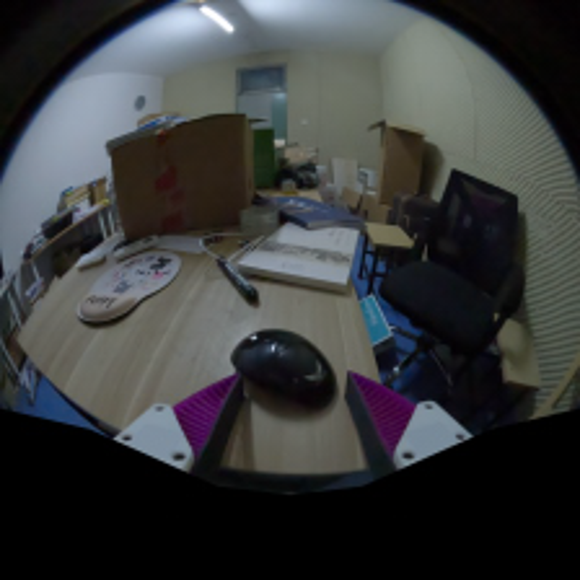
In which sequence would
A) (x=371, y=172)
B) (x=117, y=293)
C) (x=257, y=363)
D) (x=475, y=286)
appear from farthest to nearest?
(x=371, y=172) > (x=475, y=286) > (x=117, y=293) > (x=257, y=363)

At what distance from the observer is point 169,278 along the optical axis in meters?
0.36

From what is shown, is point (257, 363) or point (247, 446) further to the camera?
point (257, 363)

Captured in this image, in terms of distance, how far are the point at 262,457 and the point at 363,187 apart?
9.019 feet

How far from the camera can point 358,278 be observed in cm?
181.9

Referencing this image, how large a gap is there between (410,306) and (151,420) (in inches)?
32.75

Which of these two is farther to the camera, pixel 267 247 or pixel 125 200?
pixel 125 200

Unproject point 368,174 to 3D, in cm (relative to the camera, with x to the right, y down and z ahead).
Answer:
(110.8, -161.8, 277.1)

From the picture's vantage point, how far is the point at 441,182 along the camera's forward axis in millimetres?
1460

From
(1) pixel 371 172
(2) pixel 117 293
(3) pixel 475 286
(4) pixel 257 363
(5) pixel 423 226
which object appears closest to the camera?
(4) pixel 257 363

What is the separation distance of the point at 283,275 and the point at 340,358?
0.16 meters

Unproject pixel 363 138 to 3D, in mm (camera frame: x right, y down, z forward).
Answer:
(1178, -2422, 2899)

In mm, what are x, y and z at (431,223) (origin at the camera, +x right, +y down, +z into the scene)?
(727, -338, 971)

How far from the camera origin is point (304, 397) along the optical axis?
0.18 metres

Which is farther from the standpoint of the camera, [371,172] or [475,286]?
[371,172]

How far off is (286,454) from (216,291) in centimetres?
25.5

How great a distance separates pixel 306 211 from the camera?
59.4 cm

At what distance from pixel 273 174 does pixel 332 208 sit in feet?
1.82

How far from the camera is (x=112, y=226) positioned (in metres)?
1.93

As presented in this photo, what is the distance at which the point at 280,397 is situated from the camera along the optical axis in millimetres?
192

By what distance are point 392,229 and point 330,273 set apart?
1347 millimetres

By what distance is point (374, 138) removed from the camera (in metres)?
2.87

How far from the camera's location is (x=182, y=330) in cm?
26.3
